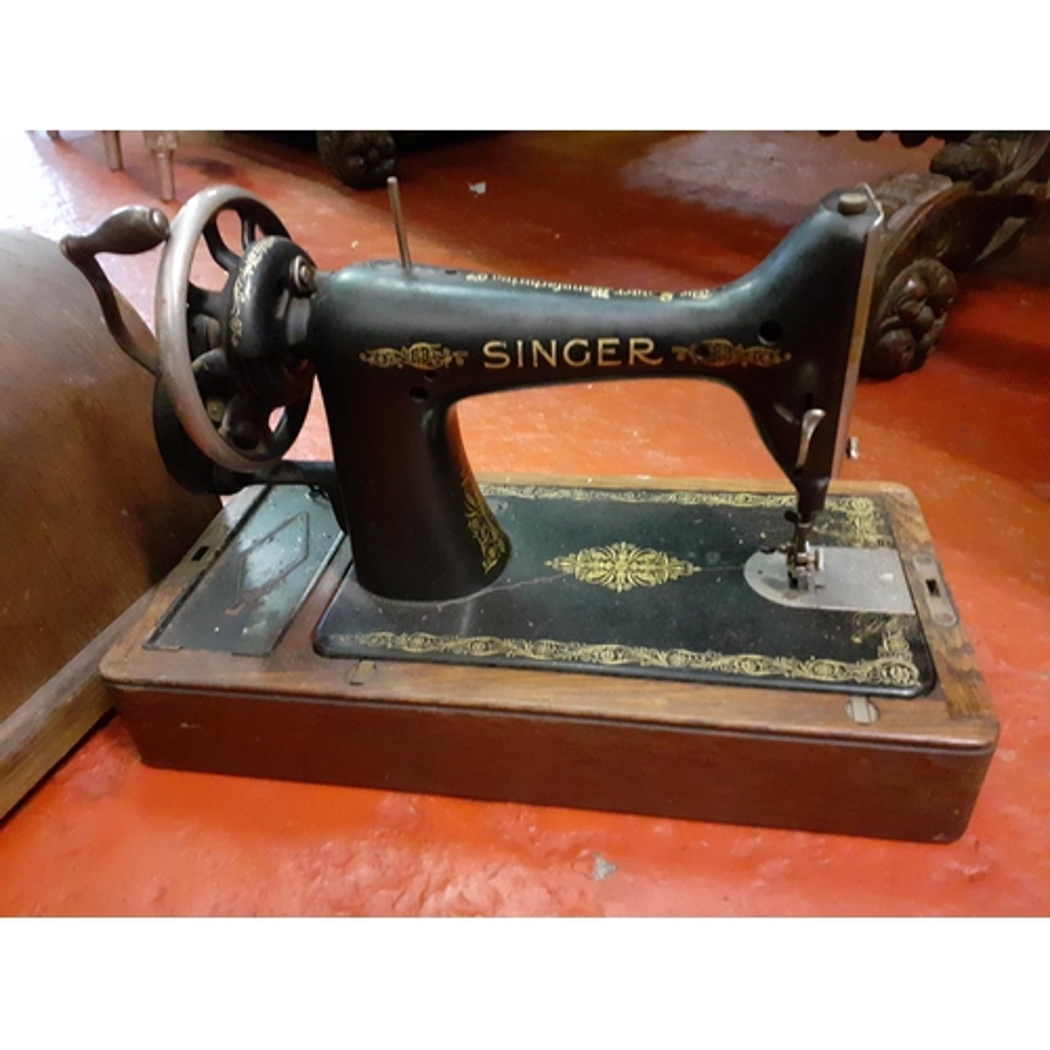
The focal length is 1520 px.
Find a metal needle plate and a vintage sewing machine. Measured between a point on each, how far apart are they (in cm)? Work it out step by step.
Metal needle plate: pixel (836, 580), depth ~ 79.1 cm
Vintage sewing machine: pixel (536, 565), depth ~ 82.0 cm
Offset across the image ~ 15.6 cm
Depth offset = 82.0 - 79.1 = 2.9 cm
Distance = sqrt(offset across the image**2 + depth offset**2) = sqrt(15.6**2 + 2.9**2) = 15.9 cm
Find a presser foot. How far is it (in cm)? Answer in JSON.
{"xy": [803, 559], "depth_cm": 78.0}
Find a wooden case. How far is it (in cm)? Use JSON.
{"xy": [576, 719], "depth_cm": 74.8}
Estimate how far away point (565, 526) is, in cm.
85.0
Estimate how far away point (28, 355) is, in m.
0.804
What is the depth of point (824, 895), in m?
0.748
